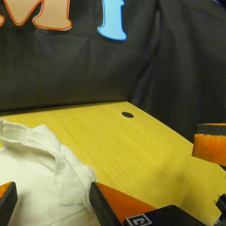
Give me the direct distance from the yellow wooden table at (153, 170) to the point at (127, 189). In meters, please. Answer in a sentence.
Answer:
The direct distance between the yellow wooden table at (153, 170) and the point at (127, 189) works out to 0.11 m.
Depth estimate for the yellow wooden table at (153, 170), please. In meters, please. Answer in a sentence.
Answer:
The yellow wooden table at (153, 170) appears at a camera distance of 0.34 m.
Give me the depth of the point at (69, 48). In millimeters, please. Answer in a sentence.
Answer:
In this image, the depth of the point at (69, 48) is roughly 399 mm.
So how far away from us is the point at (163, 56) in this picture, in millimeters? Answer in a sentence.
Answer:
The camera is separated from the point at (163, 56) by 701 mm.
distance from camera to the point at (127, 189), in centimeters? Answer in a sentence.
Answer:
Along the camera's viewing axis, the point at (127, 189) is 26 cm out.
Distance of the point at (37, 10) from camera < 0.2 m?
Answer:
no
